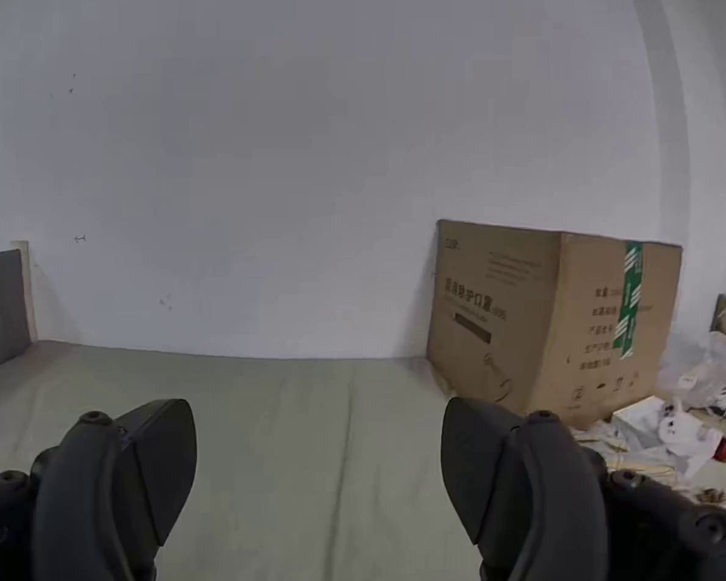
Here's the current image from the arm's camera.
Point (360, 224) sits 113.0 centimetres from the camera.
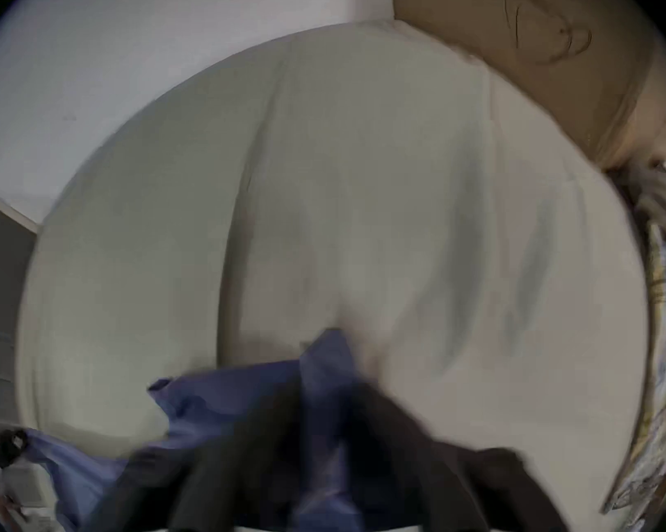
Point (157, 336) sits 13.2 centimetres from the camera.
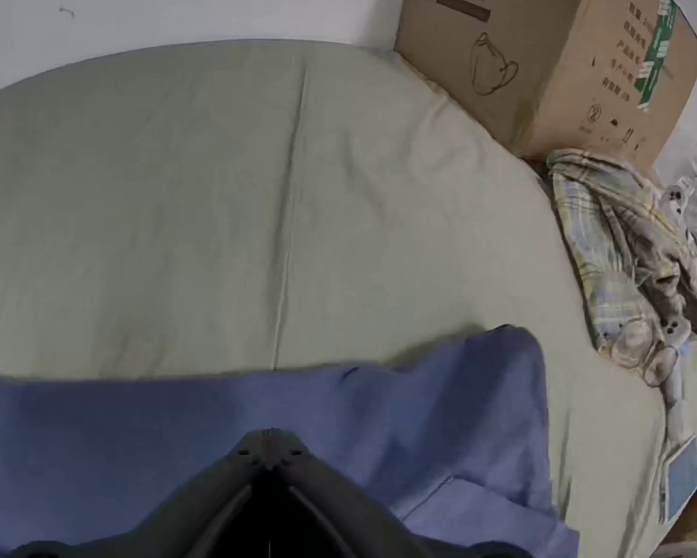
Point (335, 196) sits 33.2 centimetres from the camera.
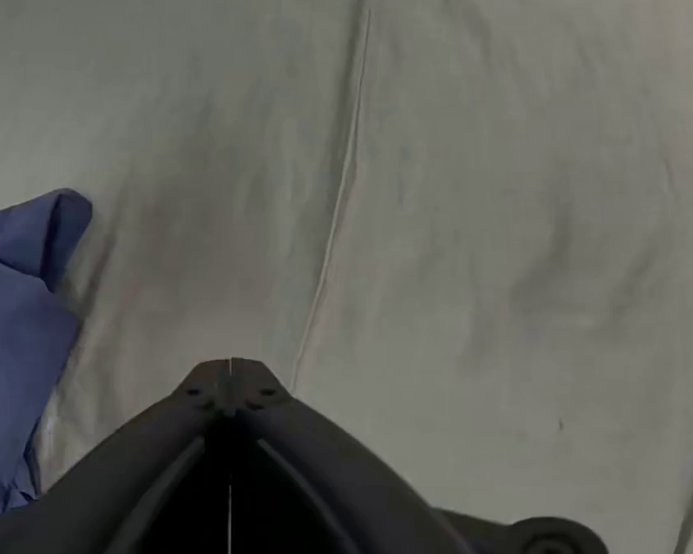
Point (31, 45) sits 31.1 centimetres from the camera.
